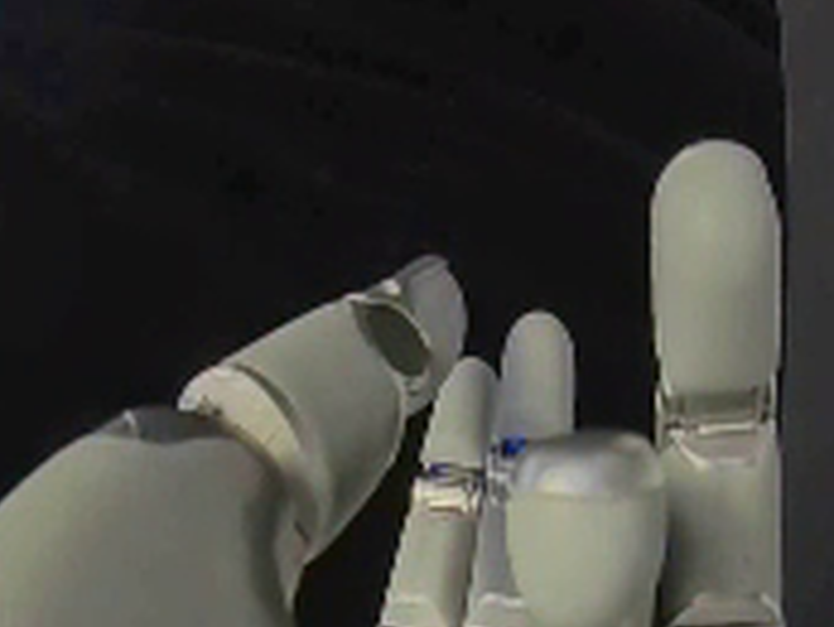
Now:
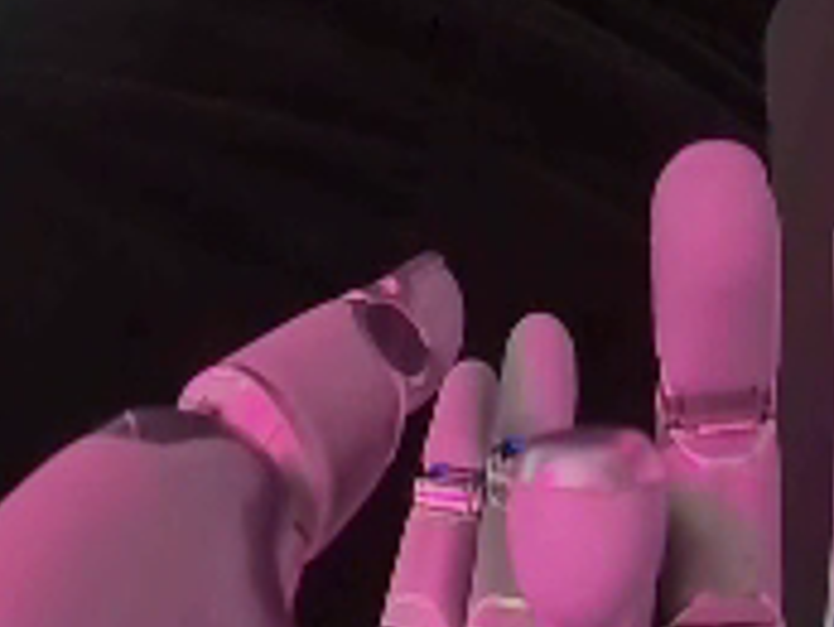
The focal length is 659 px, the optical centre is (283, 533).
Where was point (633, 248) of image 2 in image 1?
[646, 164]
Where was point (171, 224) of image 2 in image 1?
[182, 162]
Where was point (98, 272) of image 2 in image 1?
[111, 214]
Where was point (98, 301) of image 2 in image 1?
[112, 242]
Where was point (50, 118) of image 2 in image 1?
[55, 68]
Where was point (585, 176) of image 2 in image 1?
[596, 95]
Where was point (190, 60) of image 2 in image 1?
[193, 1]
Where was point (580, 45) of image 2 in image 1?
out of view
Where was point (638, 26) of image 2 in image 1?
out of view
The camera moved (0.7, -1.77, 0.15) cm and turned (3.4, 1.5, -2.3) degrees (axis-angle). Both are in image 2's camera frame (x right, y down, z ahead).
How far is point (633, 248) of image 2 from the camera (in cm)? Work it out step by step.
Match in image 1: (646, 164)
Lens distortion: too large to triangulate
Estimated depth ≈ 61.4 cm
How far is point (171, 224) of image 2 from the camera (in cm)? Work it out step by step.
Match in image 1: (182, 162)
Lens distortion: too large to triangulate
Estimated depth ≈ 68.5 cm
